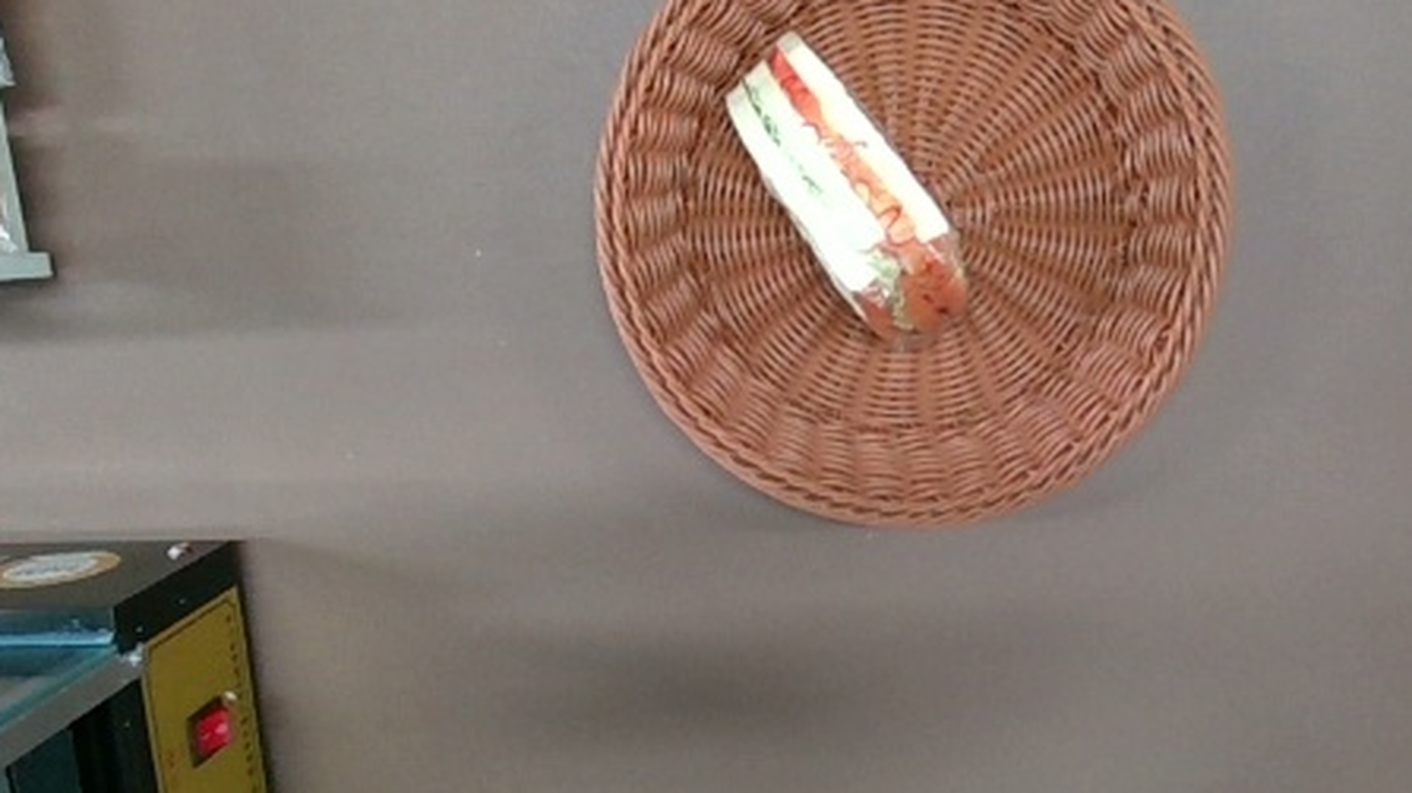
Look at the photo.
Turning the picture 90 degrees anticlockwise into portrait, which half would hold the basket at pixel (x=1094, y=311), the bottom or top?
A. top
B. bottom
=> A
The sandwich is bigger than the basket at pixel (x=1094, y=311) in real life: true or false?
A. true
B. false
=> B
Which side border of the image, left or right, has more space between it and the basket at pixel (x=1094, y=311)?
A. right
B. left
=> B
